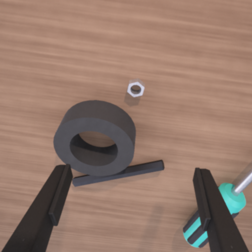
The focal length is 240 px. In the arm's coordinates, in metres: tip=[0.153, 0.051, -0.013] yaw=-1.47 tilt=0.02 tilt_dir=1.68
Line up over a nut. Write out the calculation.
Nut: pixel (134, 91)
Where the gripper would land: (136, 128)
Offset right in the image ≈ -0.002 m
Offset up in the image ≈ 0.031 m
Image right, in the arm's axes = (cos(yaw), sin(yaw)) = (cos(-1.47), sin(-1.47)) = (0.101, -0.995)
Image up, in the arm's axes = (-sin(yaw), cos(yaw)) = (0.995, 0.101)
Move = offset right × image right + offset up × image up = -0.002 × (0.101, -0.995) + 0.031 × (0.995, 0.101) = (0.031, 0.005) m
Target = tip + move = (0.153, 0.051) + (0.031, 0.005) = (0.184, 0.056) m
Distance to move = √(0.031² + 0.005²) = 0.031 m
Lined up to begin with (within 0.02 m)? 0.031 ≥ 0.02, so no
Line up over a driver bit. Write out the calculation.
Driver bit: pixel (123, 173)
Where the gripper would land: (136, 128)
Offset right in the image ≈ -0.010 m
Offset up in the image ≈ -0.041 m
Image right, in the arm's axes = (cos(yaw), sin(yaw)) = (cos(-1.47), sin(-1.47)) = (0.101, -0.995)
Image up, in the arm's axes = (-sin(yaw), cos(yaw)) = (0.995, 0.101)
Move = offset right × image right + offset up × image up = -0.010 × (0.101, -0.995) + (-0.041) × (0.995, 0.101) = (-0.042, 0.006) m
Target = tip + move = (0.153, 0.051) + (-0.042, 0.006) = (0.111, 0.057) m
Distance to move = √((-0.042)² + 0.006²) = 0.042 m
Lined up to begin with (within 0.02 m)? 0.042 ≥ 0.02, so no
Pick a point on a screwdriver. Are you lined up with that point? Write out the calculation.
Screwdriver: pixel (230, 198)
Where the gripper would land: (136, 128)
Offset right in the image ≈ 0.072 m
Offset up in the image ≈ -0.050 m
Image right, in the arm's axes = (cos(yaw), sin(yaw)) = (cos(-1.47), sin(-1.47)) = (0.101, -0.995)
Image up, in the arm's axes = (-sin(yaw), cos(yaw)) = (0.995, 0.101)
Move = offset right × image right + offset up × image up = 0.072 × (0.101, -0.995) + (-0.050) × (0.995, 0.101) = (-0.042, -0.077) m
Target = tip + move = (0.153, 0.051) + (-0.042, -0.077) = (0.111, -0.026) m
Distance to move = √((-0.042)² + (-0.077)²) = 0.088 m
Lined up (within 0.02 m)? 0.088 ≥ 0.02, so no
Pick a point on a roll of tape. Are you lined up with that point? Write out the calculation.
Roll of tape: pixel (88, 153)
Where the gripper would land: (136, 128)
Offset right in the image ≈ -0.034 m
Offset up in the image ≈ -0.018 m
Image right, in the arm's axes = (cos(yaw), sin(yaw)) = (cos(-1.47), sin(-1.47)) = (0.101, -0.995)
Image up, in the arm's axes = (-sin(yaw), cos(yaw)) = (0.995, 0.101)
Move = offset right × image right + offset up × image up = -0.034 × (0.101, -0.995) + (-0.018) × (0.995, 0.101) = (-0.021, 0.032) m
Target = tip + move = (0.153, 0.051) + (-0.021, 0.032) = (0.132, 0.083) m
Distance to move = √((-0.021)² + 0.032²) = 0.038 m
Lined up (within 0.02 m)? 0.038 ≥ 0.02, so no
